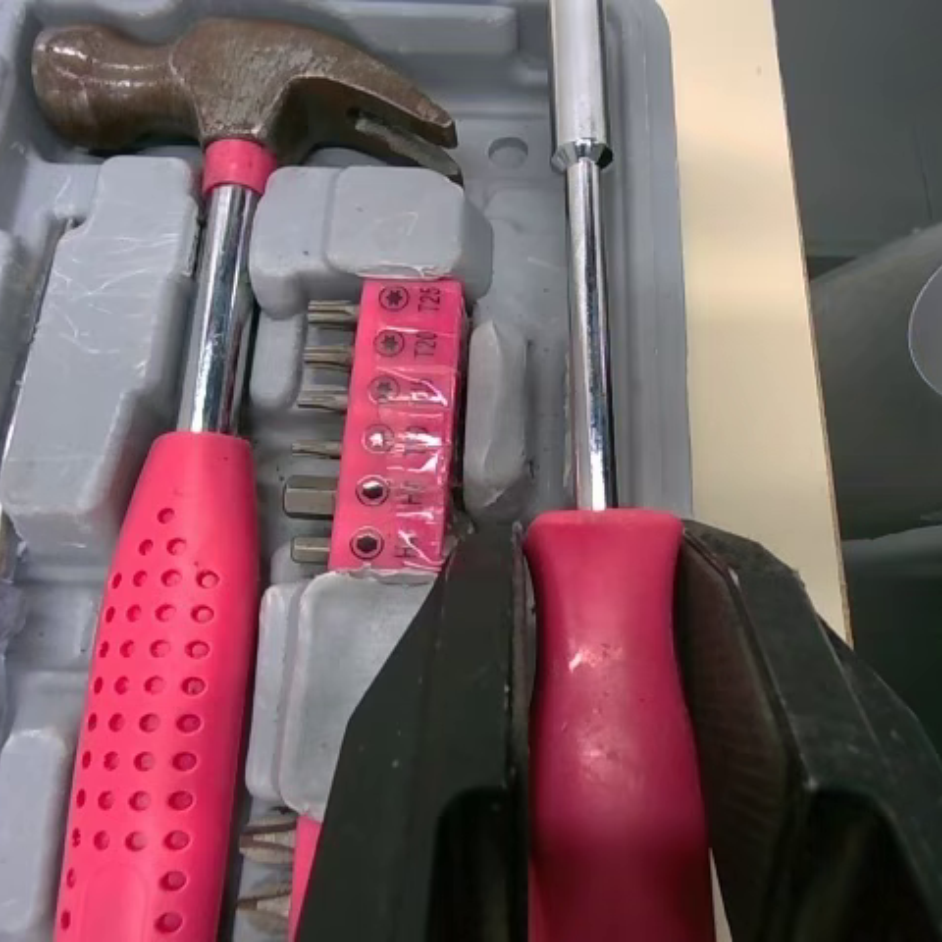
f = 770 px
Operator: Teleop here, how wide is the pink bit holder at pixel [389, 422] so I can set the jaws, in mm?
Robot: 16 mm
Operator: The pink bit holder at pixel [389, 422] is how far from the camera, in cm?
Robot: 11.2 cm
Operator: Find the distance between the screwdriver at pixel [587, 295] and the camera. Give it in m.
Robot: 0.111 m
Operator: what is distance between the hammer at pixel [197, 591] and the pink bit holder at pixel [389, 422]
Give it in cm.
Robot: 3.5 cm
